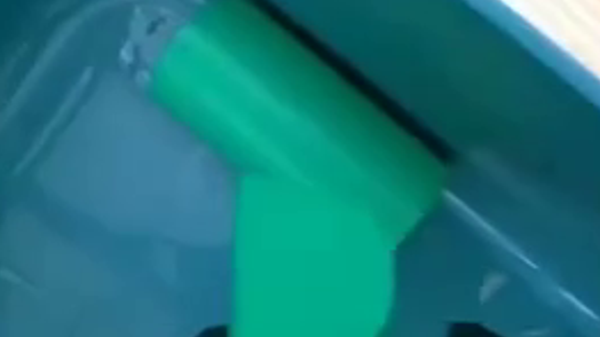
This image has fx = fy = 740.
distance between point (62, 138) and point (207, 145) (millimetres): 36
point (534, 232) depth value (millimetres): 165
straight-line distance point (291, 113) to point (534, 232) (millimetres): 60
3D distance between point (486, 317) and point (156, 1) (millimetres): 108
depth of point (472, 253) (millimetres): 173
